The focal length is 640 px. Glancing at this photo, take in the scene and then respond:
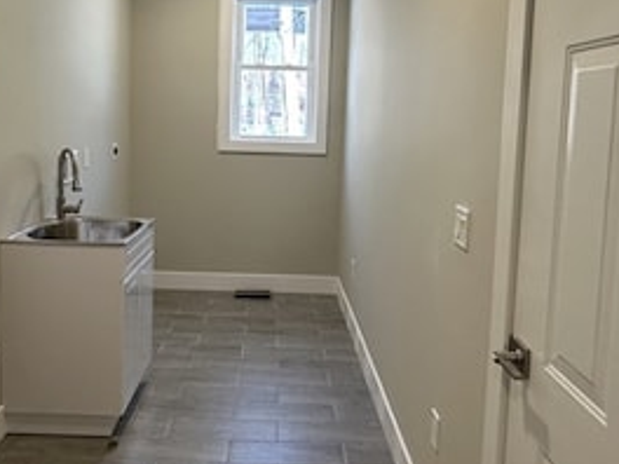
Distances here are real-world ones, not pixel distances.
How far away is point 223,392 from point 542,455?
2276 mm

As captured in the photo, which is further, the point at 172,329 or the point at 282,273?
the point at 282,273

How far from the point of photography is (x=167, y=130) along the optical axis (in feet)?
16.9

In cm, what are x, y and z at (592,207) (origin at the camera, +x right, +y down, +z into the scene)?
(49, -5, 115)

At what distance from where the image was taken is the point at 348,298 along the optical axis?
4662 millimetres

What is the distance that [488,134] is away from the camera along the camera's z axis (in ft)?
5.56

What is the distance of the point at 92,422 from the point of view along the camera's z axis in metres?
2.95

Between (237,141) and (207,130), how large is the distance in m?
0.27

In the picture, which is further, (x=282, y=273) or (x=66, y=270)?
(x=282, y=273)

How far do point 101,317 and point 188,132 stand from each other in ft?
8.53

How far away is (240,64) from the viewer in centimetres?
515

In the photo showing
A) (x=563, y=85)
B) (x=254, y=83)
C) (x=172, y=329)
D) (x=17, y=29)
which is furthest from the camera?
(x=254, y=83)

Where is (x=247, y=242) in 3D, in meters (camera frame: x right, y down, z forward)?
(-0.53, 0.06, 5.31)

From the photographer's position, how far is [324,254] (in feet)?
17.5

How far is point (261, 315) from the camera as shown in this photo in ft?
15.5

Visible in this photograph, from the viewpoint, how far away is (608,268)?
1.10 m

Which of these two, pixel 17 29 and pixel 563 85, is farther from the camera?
pixel 17 29

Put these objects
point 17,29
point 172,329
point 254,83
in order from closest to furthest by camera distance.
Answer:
1. point 17,29
2. point 172,329
3. point 254,83

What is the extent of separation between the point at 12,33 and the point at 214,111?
253 cm

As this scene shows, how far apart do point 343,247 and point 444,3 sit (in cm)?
300

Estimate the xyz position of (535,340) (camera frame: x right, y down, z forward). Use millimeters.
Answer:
(460, 214, 1393)

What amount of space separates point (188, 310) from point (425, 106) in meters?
2.89

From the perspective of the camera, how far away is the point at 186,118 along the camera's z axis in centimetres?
514
